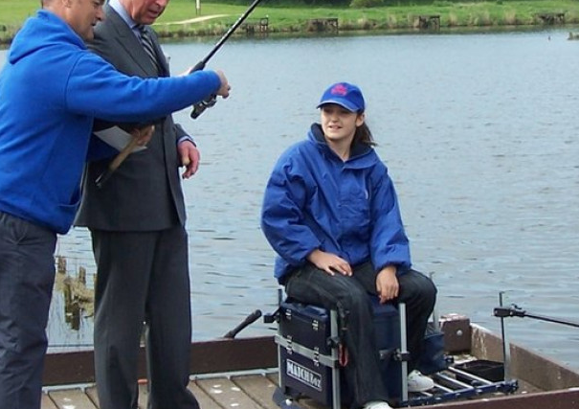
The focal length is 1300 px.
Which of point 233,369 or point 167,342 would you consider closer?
point 167,342

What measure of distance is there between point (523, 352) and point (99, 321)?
7.03ft

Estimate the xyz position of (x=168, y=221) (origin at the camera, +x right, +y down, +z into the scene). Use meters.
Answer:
(-0.50, 0.07, 5.41)

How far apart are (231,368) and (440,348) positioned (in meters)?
1.22

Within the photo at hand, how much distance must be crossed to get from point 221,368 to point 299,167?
51.9 inches

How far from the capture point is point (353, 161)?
5972 mm

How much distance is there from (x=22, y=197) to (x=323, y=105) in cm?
161

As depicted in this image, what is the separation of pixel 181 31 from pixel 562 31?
35102mm

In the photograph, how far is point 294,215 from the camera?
584 centimetres

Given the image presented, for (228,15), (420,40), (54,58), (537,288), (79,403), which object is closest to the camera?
(54,58)

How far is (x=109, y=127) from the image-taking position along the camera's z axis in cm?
517

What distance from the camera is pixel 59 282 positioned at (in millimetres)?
11263

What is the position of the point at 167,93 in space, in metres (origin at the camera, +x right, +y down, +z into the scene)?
(-0.47, -0.42, 4.95)

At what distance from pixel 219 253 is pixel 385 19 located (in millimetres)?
46586

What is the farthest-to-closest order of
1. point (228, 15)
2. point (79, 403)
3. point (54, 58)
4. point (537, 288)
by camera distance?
point (228, 15), point (537, 288), point (79, 403), point (54, 58)

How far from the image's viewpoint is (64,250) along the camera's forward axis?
1378cm

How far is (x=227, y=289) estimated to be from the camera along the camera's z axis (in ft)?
39.5

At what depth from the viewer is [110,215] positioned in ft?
17.4

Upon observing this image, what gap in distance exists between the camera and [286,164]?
5869mm

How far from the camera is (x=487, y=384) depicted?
5.93 metres

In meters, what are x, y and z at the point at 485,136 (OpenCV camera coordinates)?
(3.52, -1.22, 23.15)

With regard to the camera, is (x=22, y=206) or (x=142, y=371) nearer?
(x=22, y=206)

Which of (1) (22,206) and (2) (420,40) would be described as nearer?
(1) (22,206)
